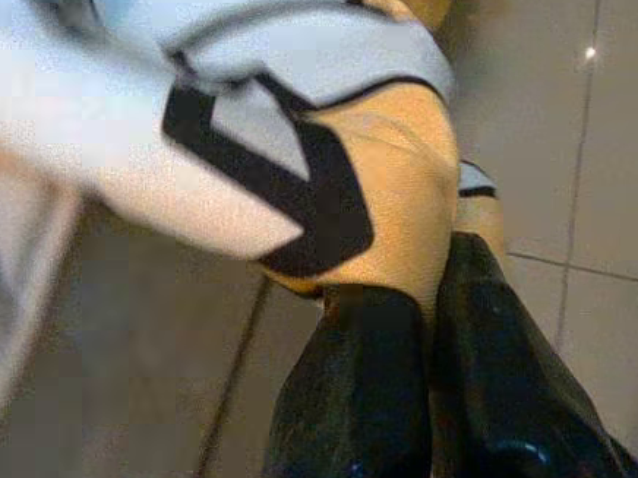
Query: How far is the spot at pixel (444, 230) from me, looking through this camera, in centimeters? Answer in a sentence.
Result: From where the picture was taken, the spot at pixel (444, 230) is about 8.0cm away.
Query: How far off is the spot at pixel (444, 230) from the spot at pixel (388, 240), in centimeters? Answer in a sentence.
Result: From the spot at pixel (388, 240) to the spot at pixel (444, 230) it is 0.8cm.
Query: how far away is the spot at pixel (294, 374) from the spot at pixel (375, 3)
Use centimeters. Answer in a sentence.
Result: Measured point to point, the spot at pixel (375, 3) and the spot at pixel (294, 374) are 12.0cm apart.
